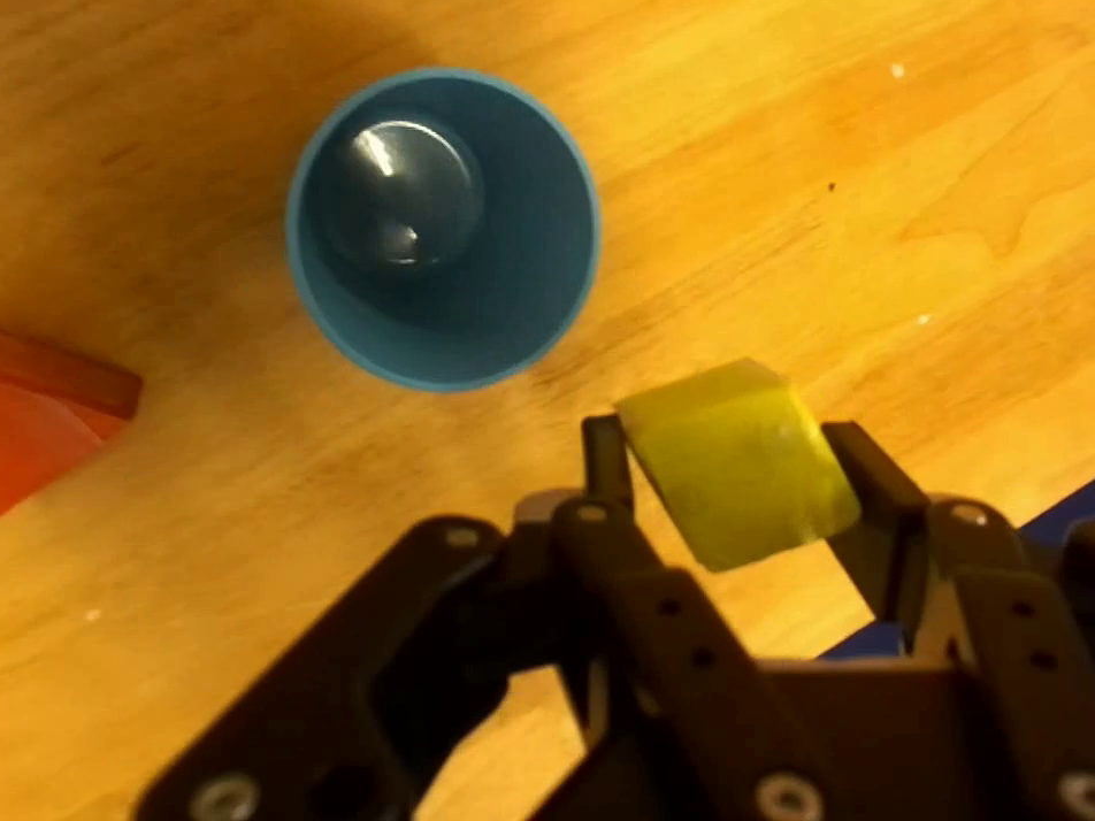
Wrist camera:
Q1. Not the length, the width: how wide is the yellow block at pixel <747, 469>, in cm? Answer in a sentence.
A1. The yellow block at pixel <747, 469> is roughly 3.1 centimetres across.

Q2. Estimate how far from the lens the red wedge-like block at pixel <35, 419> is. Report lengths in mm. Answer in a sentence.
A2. Relative to the camera, the red wedge-like block at pixel <35, 419> sits at a depth of 225 millimetres.

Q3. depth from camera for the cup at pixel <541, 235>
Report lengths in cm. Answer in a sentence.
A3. Seen from the camera, the cup at pixel <541, 235> lies at a depth of 23.8 centimetres.

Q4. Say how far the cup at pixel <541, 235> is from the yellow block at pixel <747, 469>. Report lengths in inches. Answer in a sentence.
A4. distance from the cup at pixel <541, 235> to the yellow block at pixel <747, 469> is roughly 4.5 inches

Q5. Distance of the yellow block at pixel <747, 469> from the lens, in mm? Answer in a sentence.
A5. From the viewpoint of this photo, the yellow block at pixel <747, 469> is 150 millimetres away.

